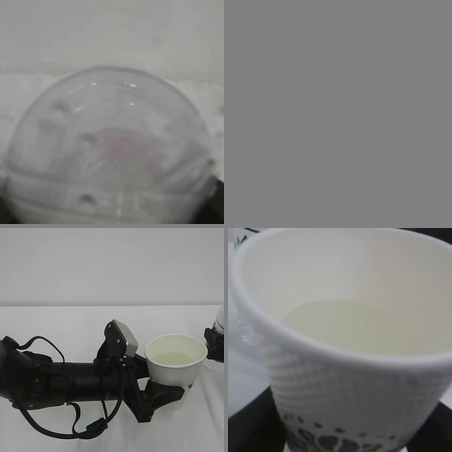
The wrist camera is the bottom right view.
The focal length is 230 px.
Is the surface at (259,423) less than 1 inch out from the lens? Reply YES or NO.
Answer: NO.
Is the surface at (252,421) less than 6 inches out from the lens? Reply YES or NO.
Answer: YES.
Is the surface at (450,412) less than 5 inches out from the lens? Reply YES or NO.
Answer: YES.
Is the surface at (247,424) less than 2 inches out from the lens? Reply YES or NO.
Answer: NO.
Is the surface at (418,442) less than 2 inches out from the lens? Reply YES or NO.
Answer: NO.
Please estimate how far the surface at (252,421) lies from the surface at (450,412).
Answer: About 6.4 centimeters apart.
